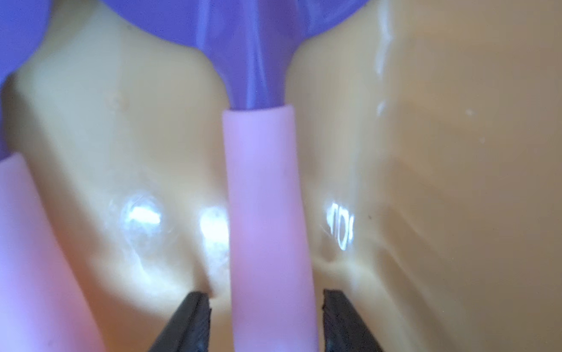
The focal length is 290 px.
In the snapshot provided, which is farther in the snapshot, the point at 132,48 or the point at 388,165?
the point at 388,165

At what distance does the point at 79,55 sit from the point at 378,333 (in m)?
0.117

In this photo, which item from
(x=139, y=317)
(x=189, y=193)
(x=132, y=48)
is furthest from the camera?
(x=139, y=317)

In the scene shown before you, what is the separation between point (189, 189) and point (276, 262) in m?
0.033

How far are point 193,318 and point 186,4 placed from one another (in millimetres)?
76

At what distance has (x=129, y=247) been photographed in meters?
0.089

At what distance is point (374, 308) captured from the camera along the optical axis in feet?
0.344

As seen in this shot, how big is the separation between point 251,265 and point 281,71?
4.3cm

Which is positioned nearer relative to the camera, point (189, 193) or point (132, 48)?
point (132, 48)

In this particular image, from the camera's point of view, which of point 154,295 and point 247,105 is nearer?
point 247,105

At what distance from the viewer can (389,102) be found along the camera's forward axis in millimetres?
78

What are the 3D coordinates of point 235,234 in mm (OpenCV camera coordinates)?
(-11, 13, 71)

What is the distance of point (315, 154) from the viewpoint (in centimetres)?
8.6

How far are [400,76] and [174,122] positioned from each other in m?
0.061

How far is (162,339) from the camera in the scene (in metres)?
0.075

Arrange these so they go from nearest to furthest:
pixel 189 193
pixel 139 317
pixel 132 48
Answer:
pixel 132 48 → pixel 189 193 → pixel 139 317

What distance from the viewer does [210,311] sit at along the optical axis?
104 millimetres

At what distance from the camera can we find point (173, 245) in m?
0.092

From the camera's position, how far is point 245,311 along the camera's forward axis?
0.075m

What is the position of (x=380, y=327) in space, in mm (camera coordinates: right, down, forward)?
(33, 47, 104)

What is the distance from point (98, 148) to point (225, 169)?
34 mm

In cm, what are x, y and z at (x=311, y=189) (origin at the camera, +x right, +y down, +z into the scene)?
(0.9, 0.3, 9.1)

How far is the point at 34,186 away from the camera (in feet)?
0.224
